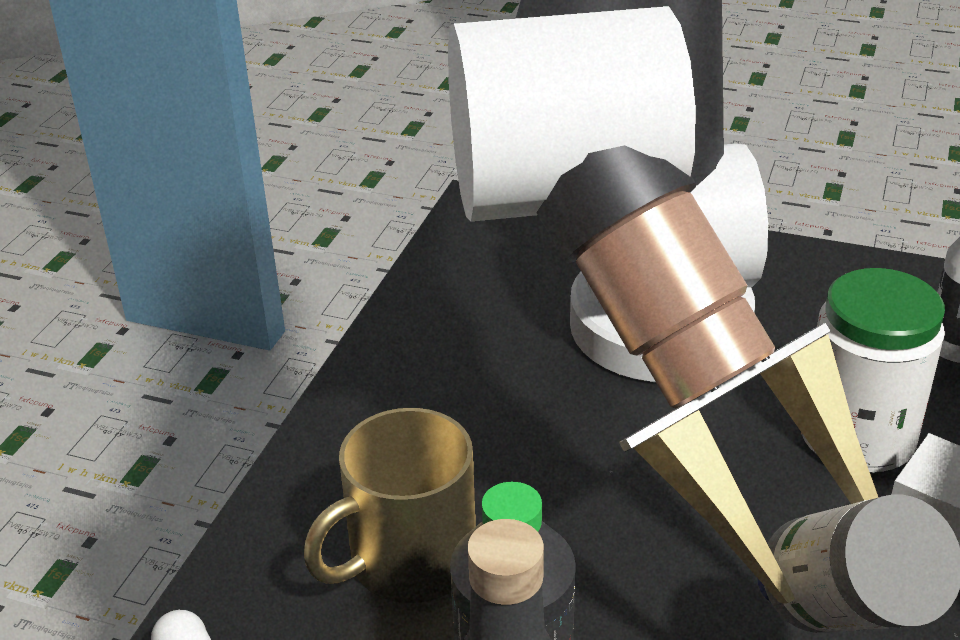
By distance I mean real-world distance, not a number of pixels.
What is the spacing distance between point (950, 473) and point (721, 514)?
0.218 metres

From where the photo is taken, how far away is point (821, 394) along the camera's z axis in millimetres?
668

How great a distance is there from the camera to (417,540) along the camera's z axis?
2.453 feet

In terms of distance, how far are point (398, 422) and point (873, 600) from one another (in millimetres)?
315

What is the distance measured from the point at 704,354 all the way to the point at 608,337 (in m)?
0.289

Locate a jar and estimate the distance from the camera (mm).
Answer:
[884, 357], 796 mm

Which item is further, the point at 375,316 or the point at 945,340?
the point at 375,316

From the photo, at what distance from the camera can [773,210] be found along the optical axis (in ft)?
8.585

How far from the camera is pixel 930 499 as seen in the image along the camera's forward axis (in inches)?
30.29

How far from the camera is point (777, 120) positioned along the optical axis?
292.0cm

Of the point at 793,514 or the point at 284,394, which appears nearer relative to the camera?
the point at 793,514

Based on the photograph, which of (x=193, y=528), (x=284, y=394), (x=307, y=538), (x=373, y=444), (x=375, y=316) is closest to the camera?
(x=307, y=538)

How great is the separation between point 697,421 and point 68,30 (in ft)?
5.383

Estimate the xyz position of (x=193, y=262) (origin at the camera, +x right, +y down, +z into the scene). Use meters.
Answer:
(-0.497, -0.100, 2.216)

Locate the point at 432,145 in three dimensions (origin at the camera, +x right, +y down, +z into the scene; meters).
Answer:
(-0.107, -0.392, 2.867)

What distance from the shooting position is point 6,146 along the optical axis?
291.2 cm

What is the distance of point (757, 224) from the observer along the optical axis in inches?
34.90

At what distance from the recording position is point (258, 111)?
301.7 cm
